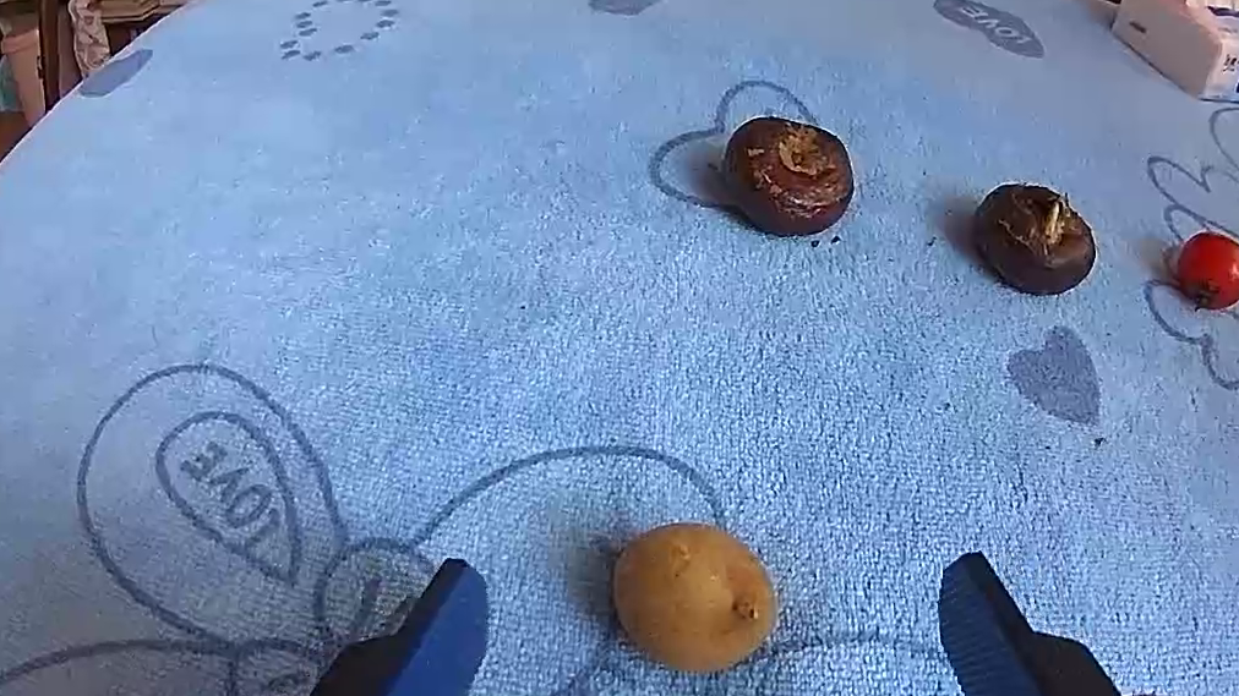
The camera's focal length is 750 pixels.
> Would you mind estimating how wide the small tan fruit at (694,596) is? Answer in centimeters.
2.9
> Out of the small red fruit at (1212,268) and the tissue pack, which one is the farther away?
tissue pack
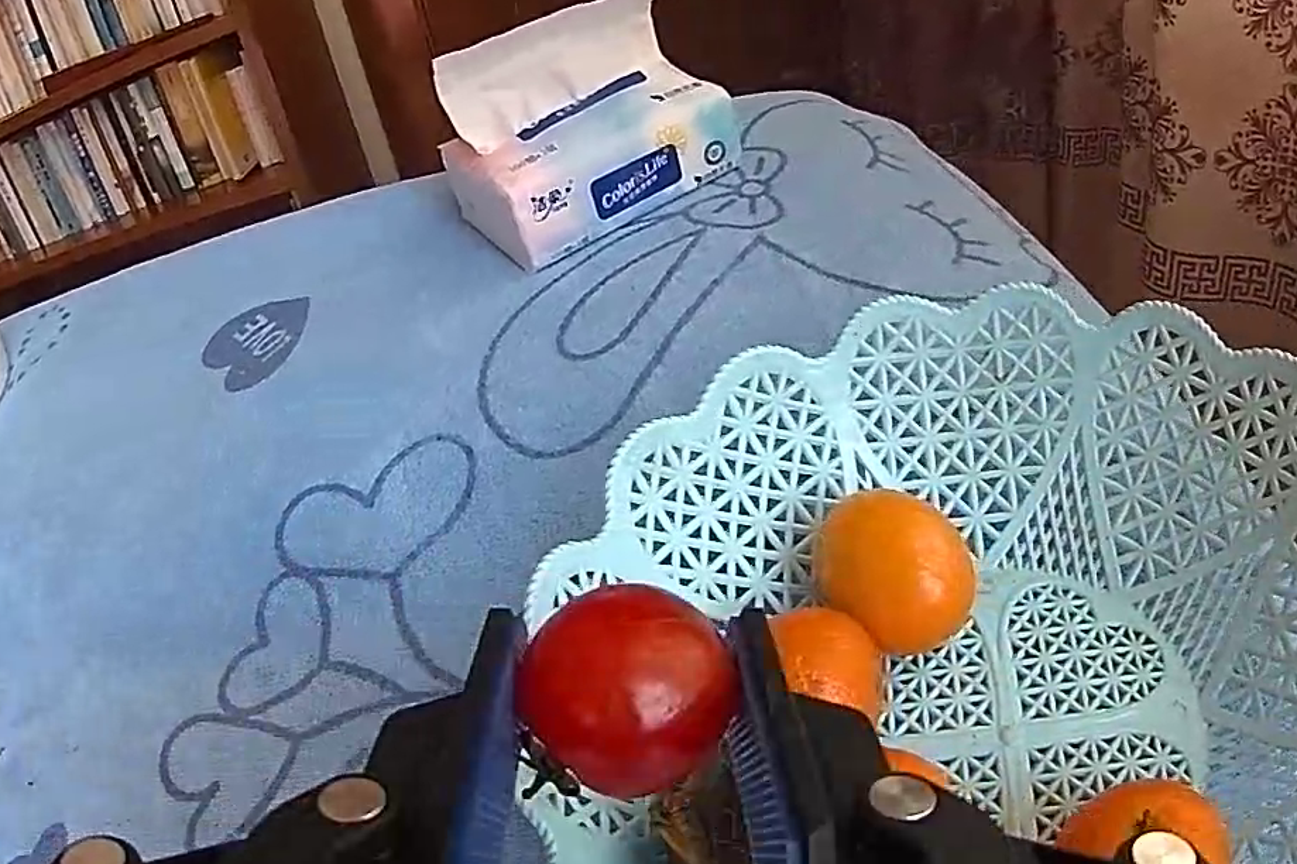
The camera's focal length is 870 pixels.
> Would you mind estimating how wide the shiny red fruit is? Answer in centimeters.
2.8
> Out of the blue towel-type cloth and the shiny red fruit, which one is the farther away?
blue towel-type cloth
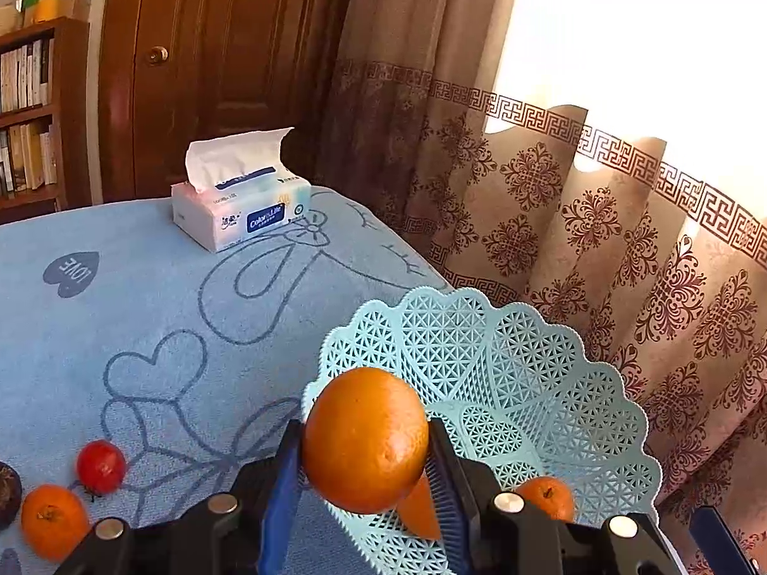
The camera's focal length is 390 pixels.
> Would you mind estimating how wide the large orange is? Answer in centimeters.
3.7
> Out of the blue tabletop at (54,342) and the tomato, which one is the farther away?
blue tabletop
